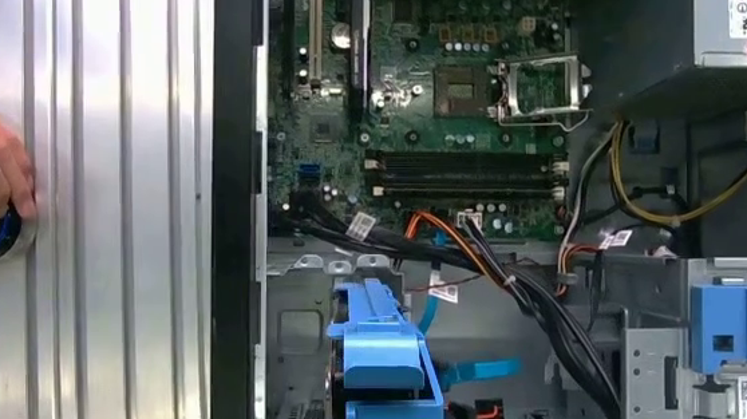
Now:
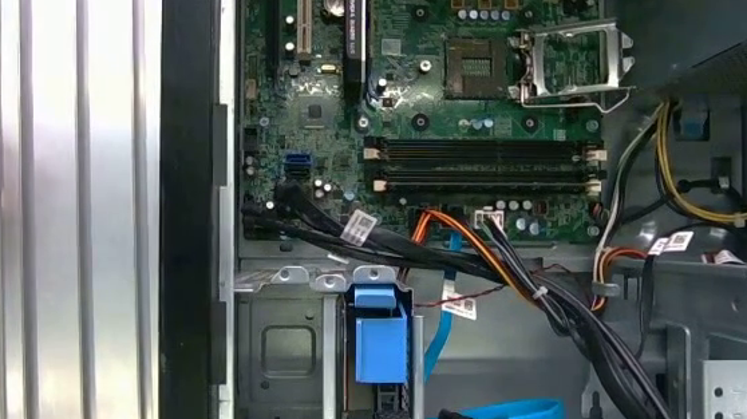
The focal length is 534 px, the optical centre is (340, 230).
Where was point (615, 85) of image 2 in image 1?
[575, 107]
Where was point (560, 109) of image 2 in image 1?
[531, 127]
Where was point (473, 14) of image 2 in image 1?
[458, 46]
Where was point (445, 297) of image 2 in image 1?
[431, 284]
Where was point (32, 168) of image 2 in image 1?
[83, 175]
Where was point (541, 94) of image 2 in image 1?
[515, 114]
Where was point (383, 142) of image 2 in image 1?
[381, 154]
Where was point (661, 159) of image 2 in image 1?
[614, 170]
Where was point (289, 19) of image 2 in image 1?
[302, 50]
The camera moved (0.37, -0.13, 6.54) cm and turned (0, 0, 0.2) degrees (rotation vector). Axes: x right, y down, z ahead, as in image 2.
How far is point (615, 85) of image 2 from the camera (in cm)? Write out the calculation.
Match in image 1: (575, 107)
Lens distortion: small
With the camera's turn undone = (575, 107) rotated by (0, 0, -0.2) degrees = (575, 106)
Shift in x = 575 - 615 = -40 px
Pixels from centre = 575 - 340 = 235 px
Depth = (focal length * move right - pixels from centre * move ahead) / shift = (534 * 0.37 - 235 * 6.54) / (-40) = (197.58 - 1536.9) / (-40) = -1339.32 / (-40) = 33.5 cm
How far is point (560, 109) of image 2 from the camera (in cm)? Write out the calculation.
Match in image 1: (531, 127)
Lens distortion: small
With the camera's turn undone = (531, 127) rotated by (0, 0, -0.2) degrees = (531, 126)
Shift in x = 531 - 560 = -29 px
Pixels from centre = 531 - 340 = 191 px
Depth = (focal length * move right - pixels from centre * move ahead) / shift = (534 * 0.37 - 191 * 6.54) / (-29) = (197.58 - 1249.14) / (-29) = -1051.56 / (-29) = 36.3 cm
